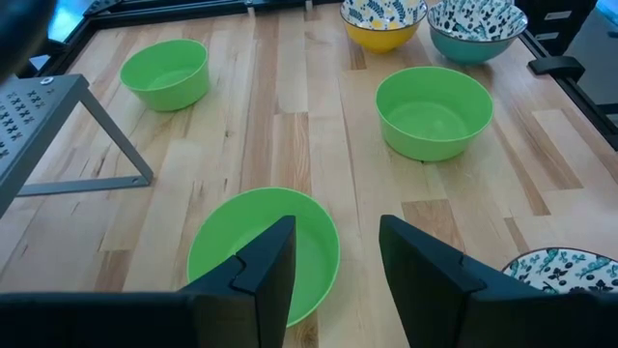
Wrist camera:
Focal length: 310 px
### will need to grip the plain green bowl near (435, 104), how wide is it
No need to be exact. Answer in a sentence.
In reality, the plain green bowl near (435, 104) is 12 cm wide.

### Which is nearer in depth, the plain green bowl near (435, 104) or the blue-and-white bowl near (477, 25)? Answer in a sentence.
Checking the plain green bowl near (435, 104) against the blue-and-white bowl near (477, 25), the one with less depth is the plain green bowl.

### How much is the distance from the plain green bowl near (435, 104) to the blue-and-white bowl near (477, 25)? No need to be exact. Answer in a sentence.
The plain green bowl near (435, 104) and the blue-and-white bowl near (477, 25) sit about 17 cm from each other.

